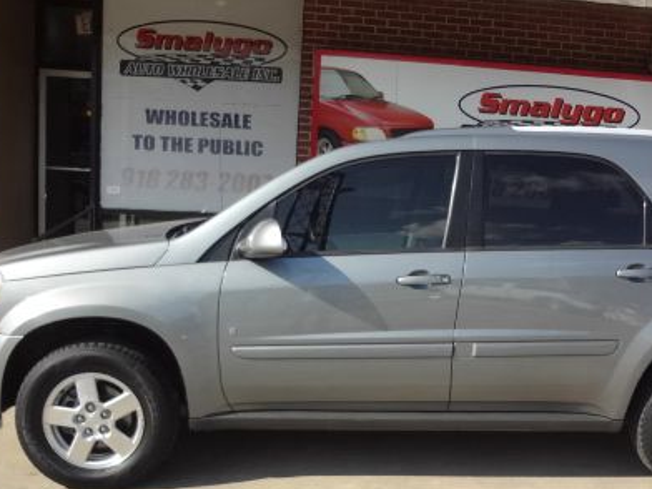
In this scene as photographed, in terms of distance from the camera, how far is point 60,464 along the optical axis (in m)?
4.70

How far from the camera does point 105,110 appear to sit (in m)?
9.33

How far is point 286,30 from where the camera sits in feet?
30.3

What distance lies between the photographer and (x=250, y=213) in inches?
186

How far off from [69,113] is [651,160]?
8025mm

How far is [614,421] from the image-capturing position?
478 cm

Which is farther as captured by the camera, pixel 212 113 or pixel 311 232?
pixel 212 113

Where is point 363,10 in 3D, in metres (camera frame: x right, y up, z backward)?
(0.36, 2.17, -8.83)

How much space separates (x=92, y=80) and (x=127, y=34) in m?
0.56

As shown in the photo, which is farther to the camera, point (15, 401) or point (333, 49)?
point (333, 49)

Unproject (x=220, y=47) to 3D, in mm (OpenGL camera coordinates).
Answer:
(-1011, 1901, -9260)

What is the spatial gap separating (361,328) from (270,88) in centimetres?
510

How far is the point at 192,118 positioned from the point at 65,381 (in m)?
5.03

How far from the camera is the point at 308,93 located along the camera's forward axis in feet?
29.8

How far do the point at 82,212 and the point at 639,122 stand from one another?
20.7 feet

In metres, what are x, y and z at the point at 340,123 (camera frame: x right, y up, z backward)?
(0.14, 1.11, -8.71)

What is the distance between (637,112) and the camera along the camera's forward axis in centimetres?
874

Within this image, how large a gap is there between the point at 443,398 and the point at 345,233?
98 centimetres

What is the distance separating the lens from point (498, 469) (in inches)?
201

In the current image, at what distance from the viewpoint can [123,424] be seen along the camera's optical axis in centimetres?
475

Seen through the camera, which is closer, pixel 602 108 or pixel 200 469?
pixel 200 469
